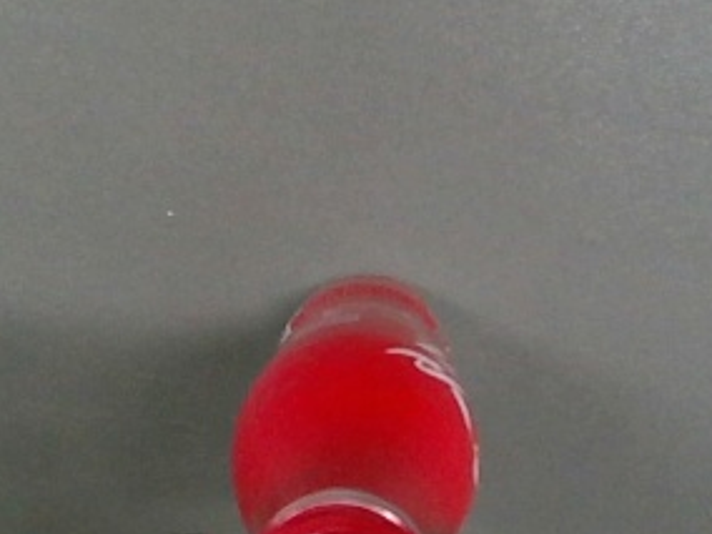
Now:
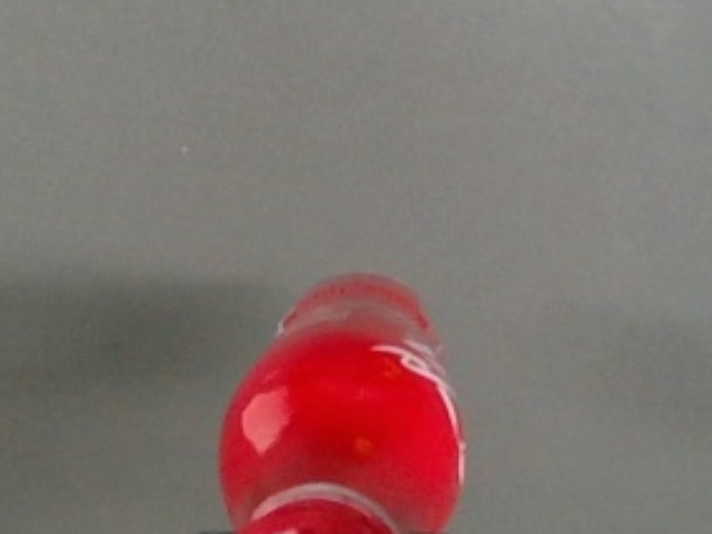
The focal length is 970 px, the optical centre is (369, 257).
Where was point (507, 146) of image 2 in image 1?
[694, 228]
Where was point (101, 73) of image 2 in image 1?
[42, 89]
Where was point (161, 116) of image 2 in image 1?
[134, 161]
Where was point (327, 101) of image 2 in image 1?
[403, 145]
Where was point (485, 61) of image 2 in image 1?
[662, 88]
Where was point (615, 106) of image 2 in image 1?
out of view
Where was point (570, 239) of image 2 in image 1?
out of view
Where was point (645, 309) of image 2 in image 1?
out of view
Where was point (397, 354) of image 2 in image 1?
moved
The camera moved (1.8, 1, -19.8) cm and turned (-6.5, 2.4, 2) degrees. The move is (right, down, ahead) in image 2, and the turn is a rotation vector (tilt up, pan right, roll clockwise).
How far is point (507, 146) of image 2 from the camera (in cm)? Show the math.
In image 1: (694, 228)
Lens distortion: small
Without the rotation = (694, 228) rotated by (6.5, -2.4, -2) degrees = (649, 107)
Parallax in x = 649 - 507 = 142 px
Pixels from centre = 649 - 369 = 280 px
Depth = (focal length · move right - pixels from centre · move ahead) / parallax = (970 · 1.8 - 280 · (-19.8)) / 142 = (1746 - (-5544)) / 142 = 7290 / 142 = 51.3 cm
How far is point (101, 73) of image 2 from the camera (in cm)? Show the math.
In image 1: (42, 89)
Lens distortion: small
Without the rotation = (42, 89) rotated by (6.5, -2.4, -2) degrees = (-21, -18)
Parallax in x = -21 - 101 = -122 px
Pixels from centre = -21 - 369 = -390 px
Depth = (focal length · move right - pixels from centre · move ahead) / parallax = (970 · 1.8 - (-390) · (-19.8)) / (-122) = (1746 - 7722) / (-122) = -5976 / (-122) = 49.0 cm
